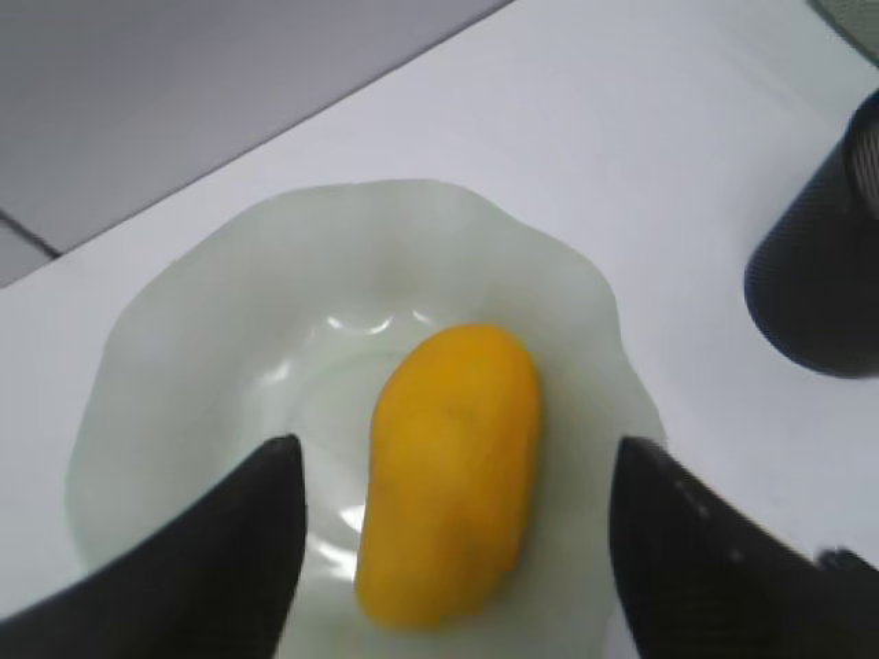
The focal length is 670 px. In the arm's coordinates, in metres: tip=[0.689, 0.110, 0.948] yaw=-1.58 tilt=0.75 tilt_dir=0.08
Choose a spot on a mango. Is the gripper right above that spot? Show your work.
Mango: pixel (452, 466)
Spot straight below the gripper: (475, 536)
Gap right in the picture ≈ -0.007 m
Gap up in the picture ≈ 0.023 m
Picture right, in the arm's axes = (cos(yaw), sin(yaw)) = (cos(-1.58), sin(-1.58)) = (-0.009, -1.000)
Picture up, in the arm's axes = (-sin(yaw), cos(yaw)) = (1.000, -0.009)
Move = gap right · picture right + gap up · picture up = -0.007 · (-0.009, -1.000) + 0.023 · (1.000, -0.009) = (0.023, 0.007) m
Target = tip + move = (0.689, 0.110) + (0.023, 0.007) = (0.712, 0.117) m
Distance to move = √(0.023² + 0.007²) = 0.024 m
Lined up (within 0.02 m)? 0.024 ≥ 0.02, so no
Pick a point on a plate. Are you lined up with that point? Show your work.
Plate: pixel (206, 315)
Spot straight below the gripper: (475, 536)
Gap right in the picture ≈ -0.111 m
Gap up in the picture ≈ 0.088 m
Picture right, in the arm's axes = (cos(yaw), sin(yaw)) = (cos(-1.58), sin(-1.58)) = (-0.009, -1.000)
Picture up, in the arm's axes = (-sin(yaw), cos(yaw)) = (1.000, -0.009)
Move = gap right · picture right + gap up · picture up = -0.111 · (-0.009, -1.000) + 0.088 · (1.000, -0.009) = (0.089, 0.110) m
Target = tip + move = (0.689, 0.110) + (0.089, 0.110) = (0.778, 0.220) m
Distance to move = √(0.089² + 0.110²) = 0.141 m
Lined up (within 0.02 m)? 0.141 ≥ 0.02, so no
